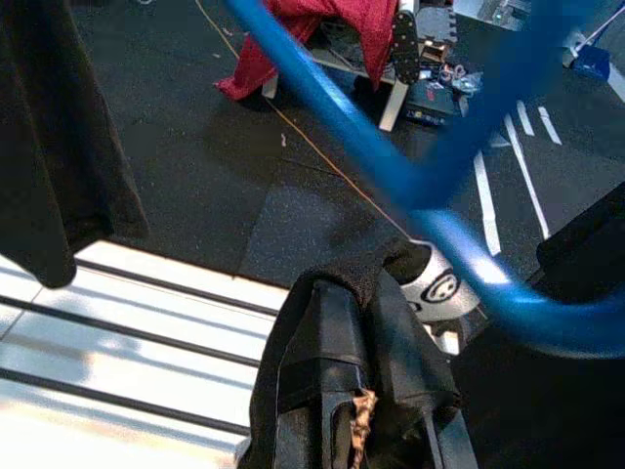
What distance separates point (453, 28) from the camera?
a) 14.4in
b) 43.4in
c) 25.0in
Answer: b) 43.4in
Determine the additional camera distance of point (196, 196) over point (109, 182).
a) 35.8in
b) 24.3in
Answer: b) 24.3in
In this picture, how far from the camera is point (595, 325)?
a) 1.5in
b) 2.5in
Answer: b) 2.5in
